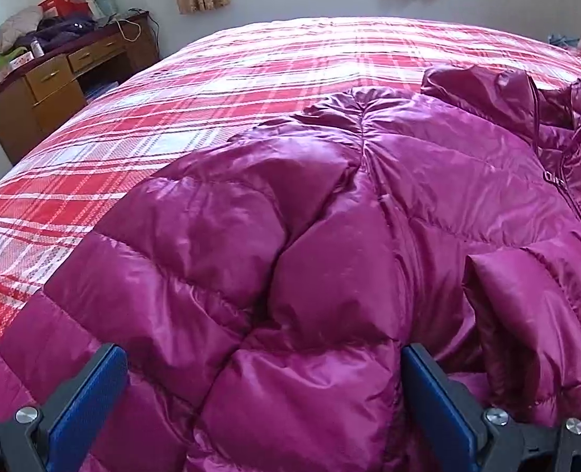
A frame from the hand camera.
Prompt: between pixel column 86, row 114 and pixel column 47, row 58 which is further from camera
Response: Pixel column 47, row 58

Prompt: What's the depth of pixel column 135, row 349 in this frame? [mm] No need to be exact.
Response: About 108 millimeters

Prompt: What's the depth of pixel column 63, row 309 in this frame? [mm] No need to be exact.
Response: About 126 millimeters

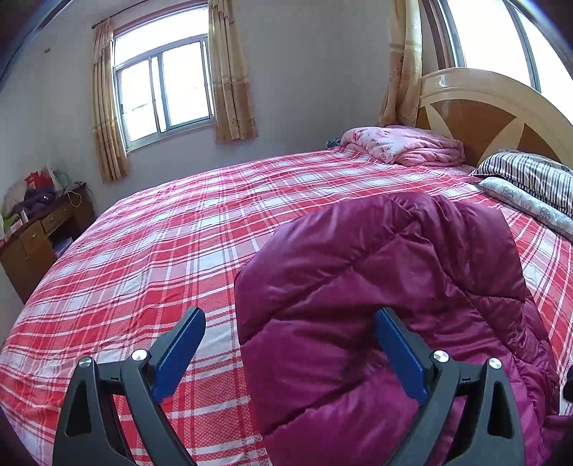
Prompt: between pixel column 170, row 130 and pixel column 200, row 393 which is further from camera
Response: Pixel column 170, row 130

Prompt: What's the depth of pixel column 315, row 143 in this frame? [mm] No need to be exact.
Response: About 1965 millimeters

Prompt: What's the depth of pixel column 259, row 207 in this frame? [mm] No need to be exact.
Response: About 521 millimeters

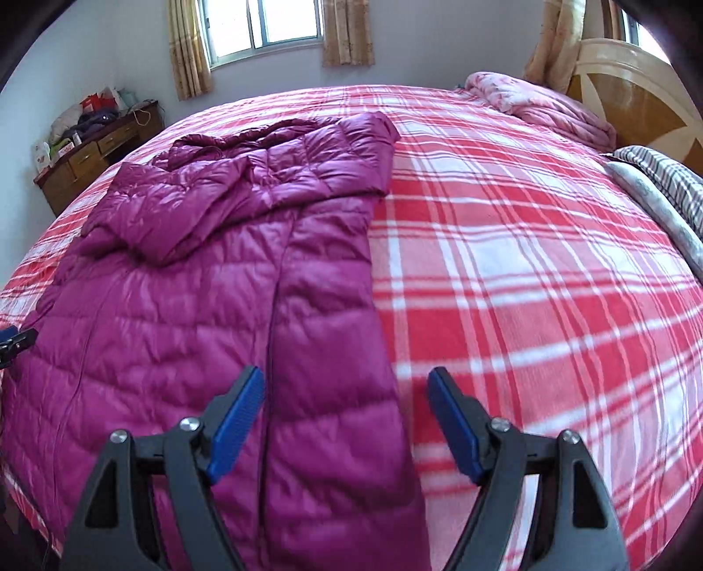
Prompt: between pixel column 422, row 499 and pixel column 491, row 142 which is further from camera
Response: Pixel column 491, row 142

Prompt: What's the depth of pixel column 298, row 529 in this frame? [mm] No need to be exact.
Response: About 76 millimeters

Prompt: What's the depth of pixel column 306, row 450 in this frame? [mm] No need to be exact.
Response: About 97 millimeters

